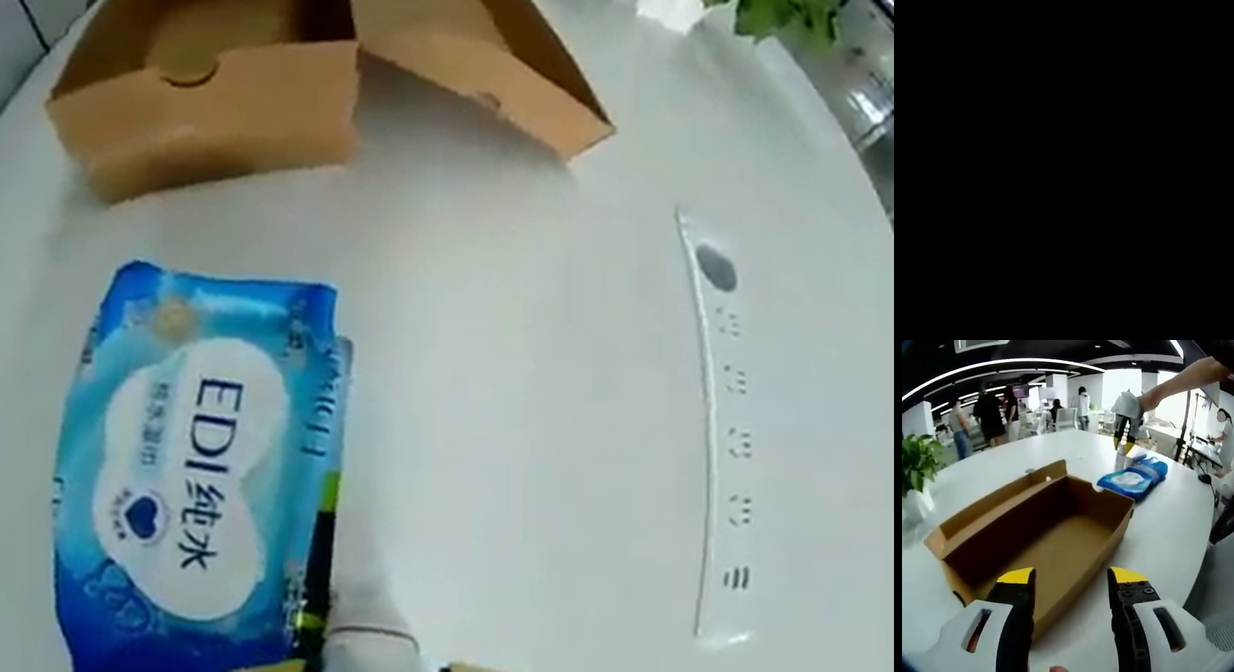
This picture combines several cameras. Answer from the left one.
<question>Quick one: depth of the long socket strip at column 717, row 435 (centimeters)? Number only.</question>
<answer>25.6</answer>
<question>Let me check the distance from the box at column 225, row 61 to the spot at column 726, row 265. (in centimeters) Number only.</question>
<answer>34.3</answer>
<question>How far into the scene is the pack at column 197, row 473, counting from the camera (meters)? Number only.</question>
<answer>0.150</answer>
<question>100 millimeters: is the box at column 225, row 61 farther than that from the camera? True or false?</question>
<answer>True</answer>
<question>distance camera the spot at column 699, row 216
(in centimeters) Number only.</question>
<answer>32.7</answer>
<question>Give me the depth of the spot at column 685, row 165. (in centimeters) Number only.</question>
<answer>35.0</answer>
